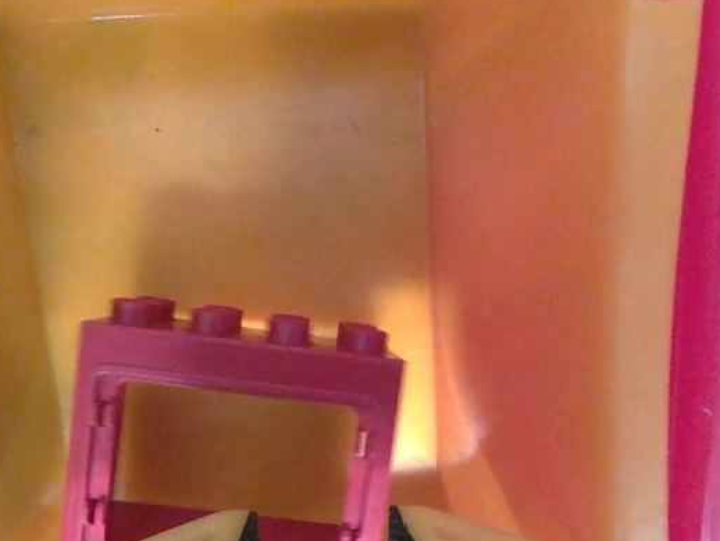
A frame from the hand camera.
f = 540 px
Does the gripper lie to the left of the red open-frame lego at (238, 348)?
No
With the gripper held still, toward which side of the image should the yellow-orange container at (232, 160) be moved to come in line with it?
right
To place the red open-frame lego at (238, 348) at the yellow-orange container at (232, 160), would a person move it down or up in the picture?
up
